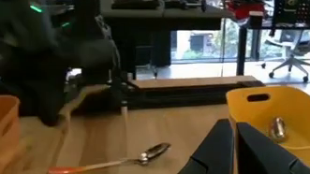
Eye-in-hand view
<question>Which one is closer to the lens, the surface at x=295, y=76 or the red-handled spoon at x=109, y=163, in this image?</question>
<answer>red-handled spoon at x=109, y=163</answer>
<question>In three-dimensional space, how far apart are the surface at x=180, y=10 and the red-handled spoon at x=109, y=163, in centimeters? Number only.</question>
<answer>71.8</answer>
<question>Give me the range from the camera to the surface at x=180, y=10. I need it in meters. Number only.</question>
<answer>1.057</answer>
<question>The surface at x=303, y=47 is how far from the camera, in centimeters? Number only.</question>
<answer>320.4</answer>
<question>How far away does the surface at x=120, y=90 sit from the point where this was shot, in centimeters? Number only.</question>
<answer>66.6</answer>
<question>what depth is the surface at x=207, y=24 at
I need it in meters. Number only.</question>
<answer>1.041</answer>
